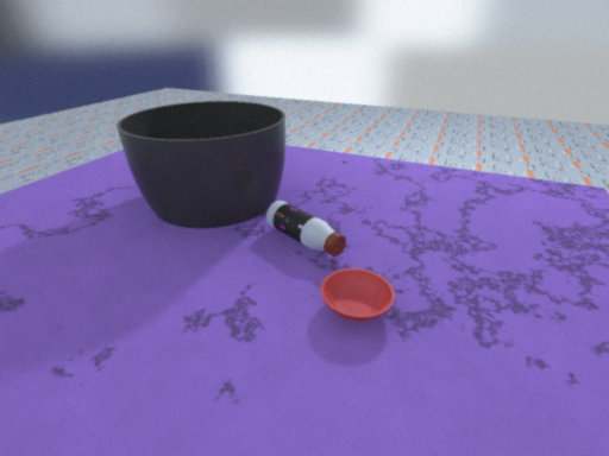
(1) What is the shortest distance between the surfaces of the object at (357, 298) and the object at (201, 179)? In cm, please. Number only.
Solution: 19.3
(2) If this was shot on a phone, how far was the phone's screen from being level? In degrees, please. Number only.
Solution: 59
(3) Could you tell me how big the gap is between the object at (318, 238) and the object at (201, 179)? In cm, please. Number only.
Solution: 3.2
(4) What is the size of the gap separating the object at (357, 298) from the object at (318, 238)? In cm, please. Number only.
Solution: 4.3
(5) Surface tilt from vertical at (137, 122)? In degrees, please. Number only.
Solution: 1
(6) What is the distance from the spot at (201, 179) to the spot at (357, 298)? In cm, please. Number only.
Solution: 26.1
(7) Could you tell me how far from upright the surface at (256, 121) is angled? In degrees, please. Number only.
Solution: 2
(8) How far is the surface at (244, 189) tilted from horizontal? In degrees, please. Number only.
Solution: 81
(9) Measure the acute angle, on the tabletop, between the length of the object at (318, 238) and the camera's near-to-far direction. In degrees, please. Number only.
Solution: 44
